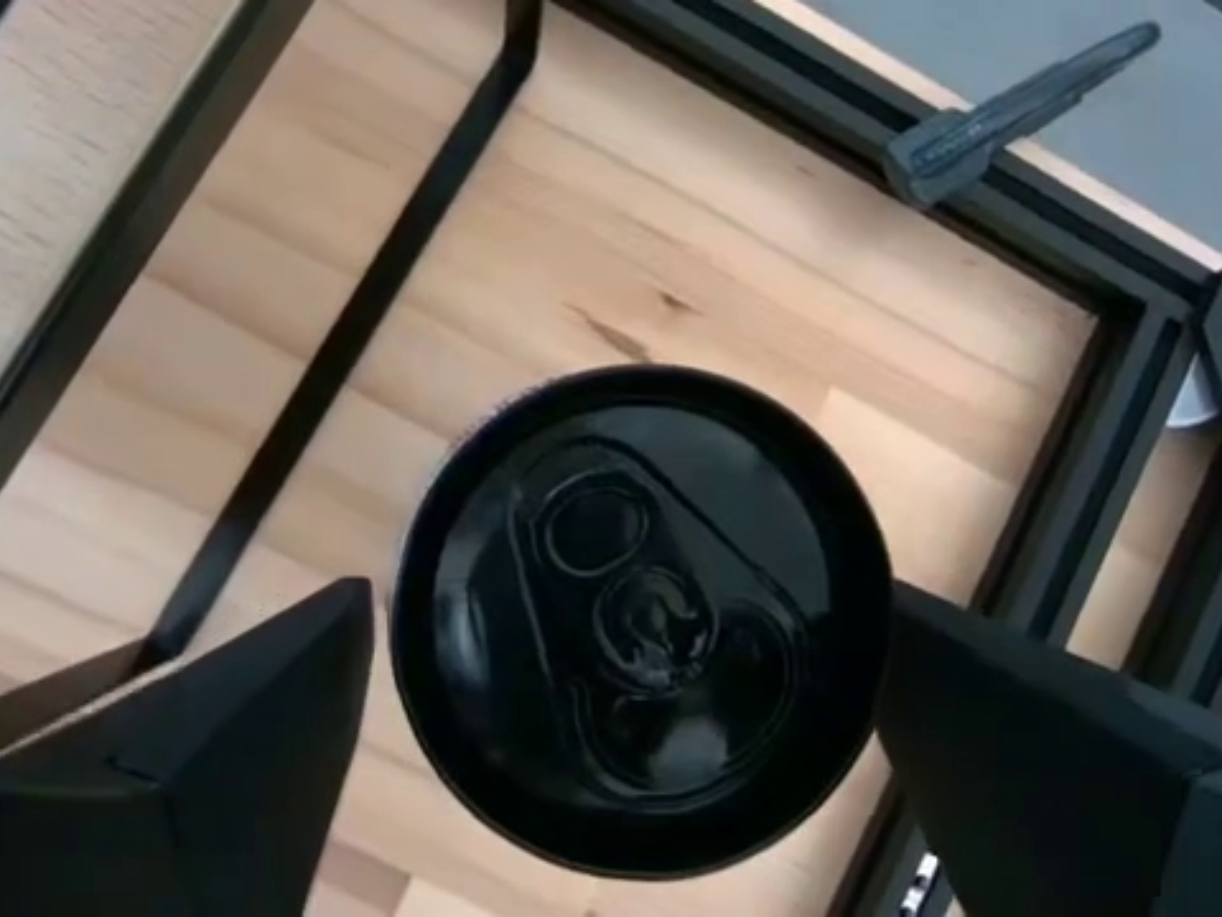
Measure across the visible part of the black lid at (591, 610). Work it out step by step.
Real size ≈ 5.9 cm
Opposite edges: (401, 572), (880, 668)
Size in the image = √((880 - 401)² + (668 - 572)²) = 489 px
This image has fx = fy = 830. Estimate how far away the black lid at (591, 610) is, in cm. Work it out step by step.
Distance = focal length · real size / size in the image = 830 · 5.9 / 489 = 10.0 cm
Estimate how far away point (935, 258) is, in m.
0.26
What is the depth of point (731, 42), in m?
0.24
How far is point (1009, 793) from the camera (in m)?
0.08
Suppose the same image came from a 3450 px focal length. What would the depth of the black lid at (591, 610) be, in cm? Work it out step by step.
Distance = focal length · real size / size in the image = 3450 · 5.9 / 489 = 41.6 cm
